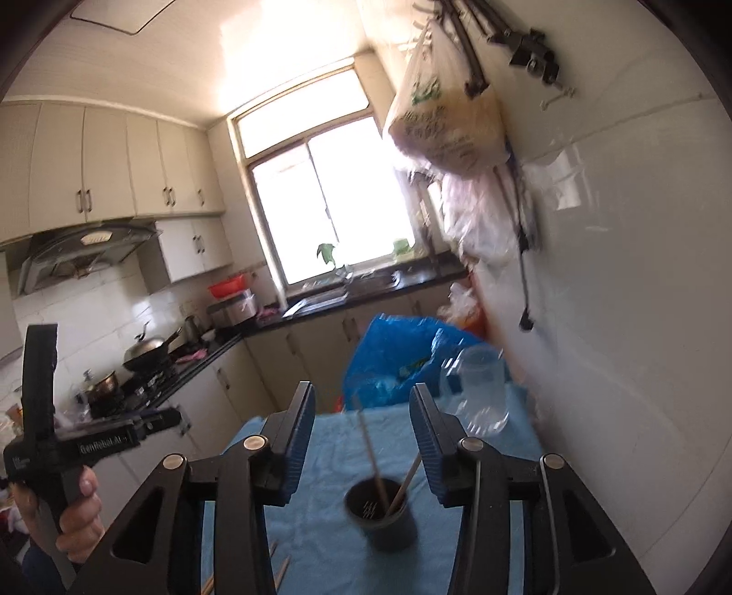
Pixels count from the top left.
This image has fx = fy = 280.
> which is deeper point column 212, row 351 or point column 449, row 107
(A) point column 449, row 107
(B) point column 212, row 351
B
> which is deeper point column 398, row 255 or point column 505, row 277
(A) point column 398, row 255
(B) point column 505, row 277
A
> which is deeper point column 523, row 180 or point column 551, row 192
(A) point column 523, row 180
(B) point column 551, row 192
A
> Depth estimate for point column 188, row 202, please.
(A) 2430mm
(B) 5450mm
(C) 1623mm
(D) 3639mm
C
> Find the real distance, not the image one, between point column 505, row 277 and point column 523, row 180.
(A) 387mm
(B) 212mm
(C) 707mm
A
